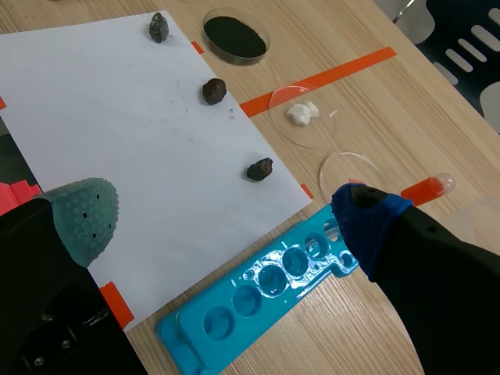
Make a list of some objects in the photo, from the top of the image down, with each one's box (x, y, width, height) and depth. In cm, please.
black plastic chair: [416, 0, 84, 116], 84.2 cm
petri dish with black powder: [203, 8, 67, 57], 39.1 cm
dark brown rock: [149, 12, 20, 31], 33.8 cm
white paper sheet: [0, 12, 310, 317], 29.2 cm
orange tape strip: [241, 47, 155, 70], 35.7 cm
dark brown rock: [202, 78, 25, 27], 32.4 cm
clear glass petri dish: [269, 83, 69, 65], 37.3 cm
white chunk: [305, 102, 15, 17], 37.1 cm
white chunk: [287, 104, 24, 22], 35.6 cm
clear glass petri dish: [320, 151, 68, 52], 35.9 cm
dark brown rock: [246, 158, 27, 23], 30.0 cm
test tube: [400, 173, 55, 33], 28.7 cm
clear glass petri dish: [439, 198, 61, 57], 39.1 cm
blue test tube rack: [156, 205, 202, 170], 22.3 cm
orange tape strip: [100, 282, 34, 48], 23.1 cm

